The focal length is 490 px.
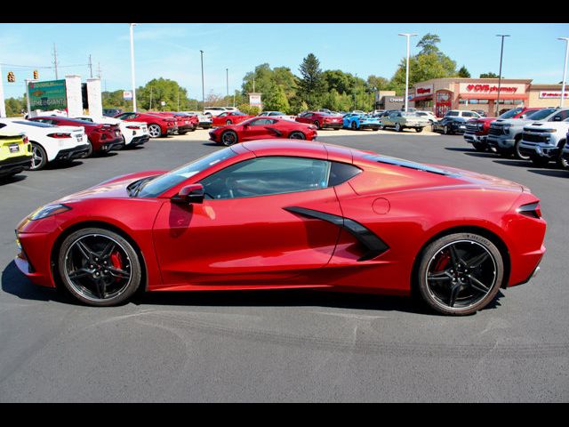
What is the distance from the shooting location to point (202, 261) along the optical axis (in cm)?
399

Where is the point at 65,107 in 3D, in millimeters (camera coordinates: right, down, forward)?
(-15951, -7733, 36000)

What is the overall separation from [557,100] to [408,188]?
77939 millimetres

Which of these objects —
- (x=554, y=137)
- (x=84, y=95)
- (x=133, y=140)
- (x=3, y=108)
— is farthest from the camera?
(x=84, y=95)

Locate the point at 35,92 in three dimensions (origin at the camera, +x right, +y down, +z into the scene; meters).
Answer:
(-18.61, -9.06, 36.91)

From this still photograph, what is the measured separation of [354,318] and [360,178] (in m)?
1.15

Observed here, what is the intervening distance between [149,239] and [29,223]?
1.12 metres

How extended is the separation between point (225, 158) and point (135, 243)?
1016 mm

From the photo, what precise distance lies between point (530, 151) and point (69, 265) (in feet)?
48.0

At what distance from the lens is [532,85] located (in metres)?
72.1

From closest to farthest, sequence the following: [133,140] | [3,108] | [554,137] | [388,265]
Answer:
[388,265]
[554,137]
[133,140]
[3,108]

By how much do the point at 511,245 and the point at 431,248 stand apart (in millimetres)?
657

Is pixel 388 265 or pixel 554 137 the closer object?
pixel 388 265

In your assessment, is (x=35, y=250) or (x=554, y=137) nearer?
(x=35, y=250)

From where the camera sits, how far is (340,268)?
3959 mm

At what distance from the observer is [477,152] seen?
20594 millimetres

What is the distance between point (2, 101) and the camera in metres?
24.5

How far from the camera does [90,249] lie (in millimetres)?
4082

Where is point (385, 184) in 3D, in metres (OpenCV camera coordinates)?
(0.84, -0.24, 4.10)

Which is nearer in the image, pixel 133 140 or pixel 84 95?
pixel 133 140

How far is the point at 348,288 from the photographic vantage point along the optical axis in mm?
4062

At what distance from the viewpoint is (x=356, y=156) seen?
14.2ft

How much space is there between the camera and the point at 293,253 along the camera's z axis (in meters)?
3.96
